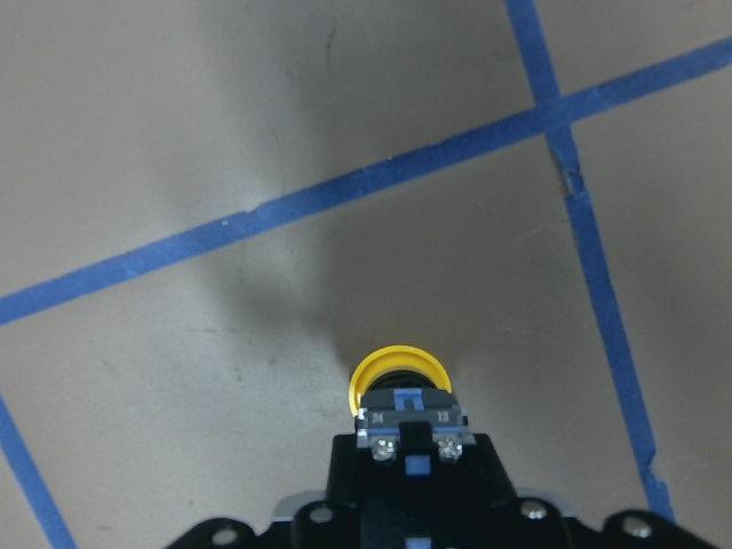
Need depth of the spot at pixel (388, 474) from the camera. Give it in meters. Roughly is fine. 0.13 m or so.
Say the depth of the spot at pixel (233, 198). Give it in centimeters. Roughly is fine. 20 cm from the camera.
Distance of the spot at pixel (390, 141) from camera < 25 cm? yes
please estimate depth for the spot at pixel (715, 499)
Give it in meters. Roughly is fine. Somewhere near 0.23 m.
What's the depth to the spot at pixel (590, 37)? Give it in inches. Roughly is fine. 8 in.
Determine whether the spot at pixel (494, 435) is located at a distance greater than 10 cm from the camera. yes
